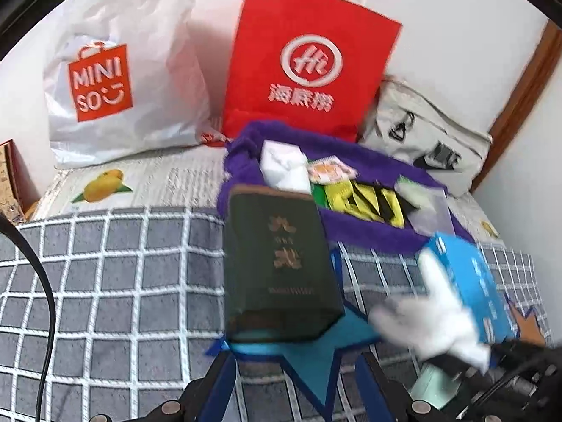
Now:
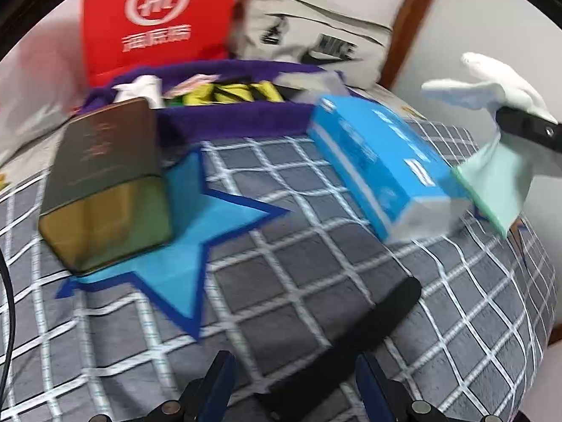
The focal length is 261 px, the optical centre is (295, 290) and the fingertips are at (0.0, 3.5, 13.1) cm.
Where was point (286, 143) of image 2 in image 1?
[400, 265]
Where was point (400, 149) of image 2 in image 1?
[482, 306]
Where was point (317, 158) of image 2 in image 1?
[418, 284]
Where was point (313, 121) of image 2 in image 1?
[423, 250]
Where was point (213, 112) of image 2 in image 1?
[357, 225]
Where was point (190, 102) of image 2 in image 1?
[336, 201]
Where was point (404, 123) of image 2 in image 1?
[487, 270]
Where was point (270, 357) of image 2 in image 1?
out of view
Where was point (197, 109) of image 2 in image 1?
[346, 218]
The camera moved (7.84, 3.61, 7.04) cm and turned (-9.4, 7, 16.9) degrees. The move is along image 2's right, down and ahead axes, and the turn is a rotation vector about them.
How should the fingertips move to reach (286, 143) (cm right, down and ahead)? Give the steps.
Match in image 1: (400, 265)
Lens distortion: too large to triangulate
Estimated depth ≈ 23.4 cm
Right of the camera ≈ -0.9 cm
Down from the camera ≈ -14.9 cm
From the fingertips = (right, down, depth) - fingertips = (-0.9, -14.9, 23.4) - (0.0, 3.5, 13.1) = (-0.9, -18.4, 10.3) cm
Between the fingers? no
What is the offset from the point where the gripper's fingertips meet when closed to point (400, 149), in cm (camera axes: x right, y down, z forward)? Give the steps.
Match in image 1: (482, 306)
Lens distortion: too large to triangulate
Estimated depth ≈ 17.3 cm
Right of the camera ≈ 8.4 cm
Down from the camera ≈ -11.3 cm
From the fingertips = (right, down, depth) - fingertips = (8.4, -11.3, 17.3) - (0.0, 3.5, 13.1) = (8.4, -14.8, 4.2) cm
Between the fingers? no
